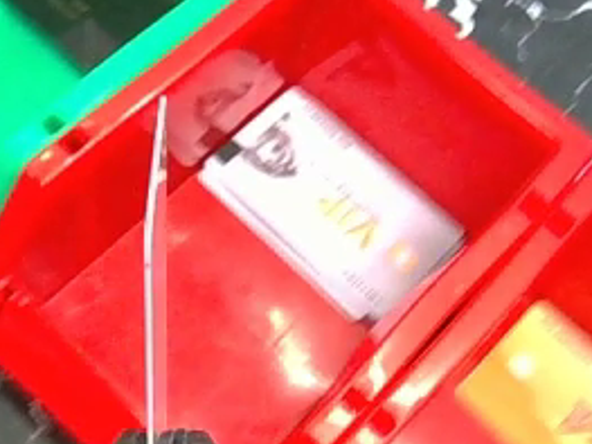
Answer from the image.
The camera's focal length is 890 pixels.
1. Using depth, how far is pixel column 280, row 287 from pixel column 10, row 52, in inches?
5.8 in
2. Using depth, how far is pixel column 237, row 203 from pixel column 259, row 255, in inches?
0.9 in
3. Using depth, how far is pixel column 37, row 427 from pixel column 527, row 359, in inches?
7.2 in
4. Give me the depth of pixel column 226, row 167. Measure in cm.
35.2 cm
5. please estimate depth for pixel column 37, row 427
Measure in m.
0.299 m
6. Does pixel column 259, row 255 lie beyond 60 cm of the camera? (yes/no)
no
